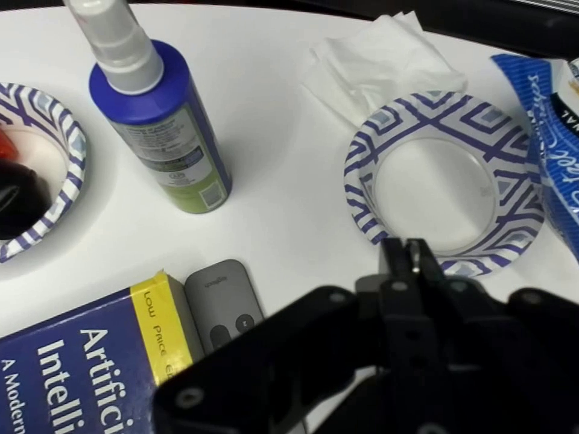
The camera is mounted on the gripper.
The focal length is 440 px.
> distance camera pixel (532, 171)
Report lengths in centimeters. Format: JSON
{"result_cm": 29.3}
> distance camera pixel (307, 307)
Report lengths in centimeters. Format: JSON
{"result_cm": 11.6}
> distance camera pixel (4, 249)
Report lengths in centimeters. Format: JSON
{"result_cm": 30.9}
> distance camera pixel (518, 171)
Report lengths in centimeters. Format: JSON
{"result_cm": 32.7}
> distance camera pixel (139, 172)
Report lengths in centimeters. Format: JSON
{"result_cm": 36.7}
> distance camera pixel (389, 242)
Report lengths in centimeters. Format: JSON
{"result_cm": 16.1}
